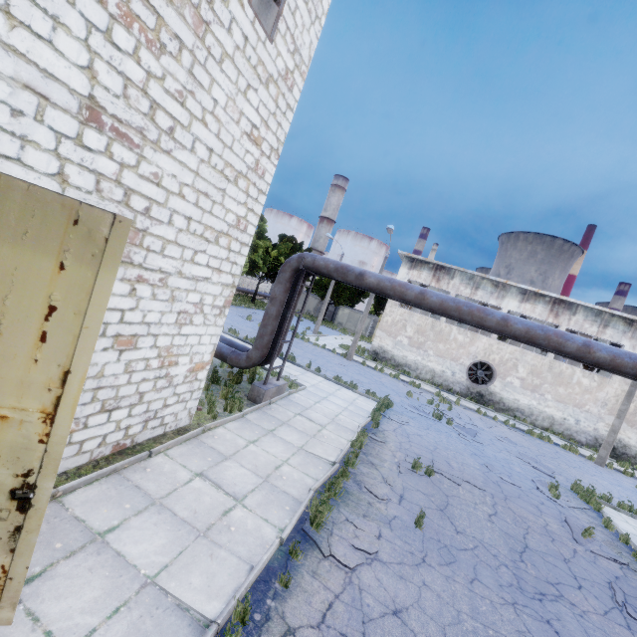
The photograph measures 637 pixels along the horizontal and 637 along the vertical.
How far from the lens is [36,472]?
2.74 m

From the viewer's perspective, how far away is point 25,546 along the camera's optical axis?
283cm

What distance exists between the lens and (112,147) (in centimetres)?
428

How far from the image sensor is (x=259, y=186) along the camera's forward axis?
7305 millimetres

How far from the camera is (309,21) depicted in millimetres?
6887

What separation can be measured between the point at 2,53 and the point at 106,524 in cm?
581

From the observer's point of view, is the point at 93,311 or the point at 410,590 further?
the point at 410,590

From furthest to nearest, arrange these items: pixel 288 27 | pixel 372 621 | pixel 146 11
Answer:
pixel 288 27 > pixel 372 621 > pixel 146 11

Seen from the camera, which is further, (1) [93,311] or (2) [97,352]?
(2) [97,352]

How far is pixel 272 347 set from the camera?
38.7 ft

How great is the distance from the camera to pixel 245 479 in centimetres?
668

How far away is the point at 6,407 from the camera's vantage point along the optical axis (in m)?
2.59

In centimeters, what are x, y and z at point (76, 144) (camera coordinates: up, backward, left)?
(213, -390, 297)

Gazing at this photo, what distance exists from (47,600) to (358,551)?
4545 millimetres

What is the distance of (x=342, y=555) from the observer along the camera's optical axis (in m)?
5.54

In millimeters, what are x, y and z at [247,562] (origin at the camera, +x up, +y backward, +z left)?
(-3635, -4738, 1059)

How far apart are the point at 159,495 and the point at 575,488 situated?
1582 centimetres

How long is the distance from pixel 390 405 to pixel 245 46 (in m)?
14.6

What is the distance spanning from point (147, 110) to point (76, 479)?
585 cm

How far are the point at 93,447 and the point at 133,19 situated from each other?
6495mm

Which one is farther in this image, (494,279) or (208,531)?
(494,279)

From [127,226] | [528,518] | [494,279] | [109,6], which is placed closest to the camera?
[127,226]

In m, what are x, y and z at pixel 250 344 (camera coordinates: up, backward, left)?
(-1.54, -18.62, 3.99)
